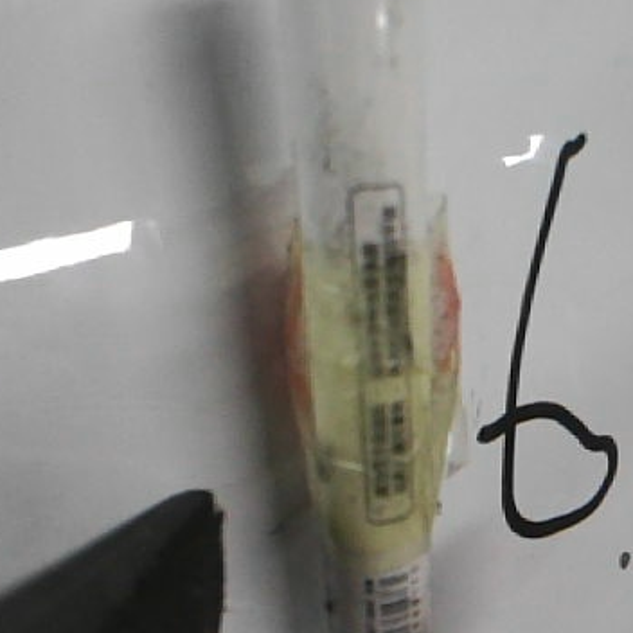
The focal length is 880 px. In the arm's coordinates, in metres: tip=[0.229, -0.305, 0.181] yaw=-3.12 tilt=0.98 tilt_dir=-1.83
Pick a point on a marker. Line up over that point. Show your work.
Marker: pixel (374, 292)
Where the gripper would land: (426, 563)
Error right in the image ≈ -0.019 m
Error up in the image ≈ 0.022 m
Image right, in the arm's axes = (cos(yaw), sin(yaw)) = (cos(-3.12), sin(-3.12)) = (-1.000, -0.022)
Image up, in the arm's axes = (-sin(yaw), cos(yaw)) = (0.022, -1.000)
Move = error right × image right + error up × image up = -0.019 × (-1.000, -0.022) + 0.022 × (0.022, -1.000) = (0.019, -0.022) m
Goal = tip + move = (0.229, -0.305) + (0.019, -0.022) = (0.248, -0.327) m
Length of the move = √(0.019² + (-0.022)²) = 0.029 m
Lined up before moving (within 0.02 m)? 0.029 ≥ 0.02, so no
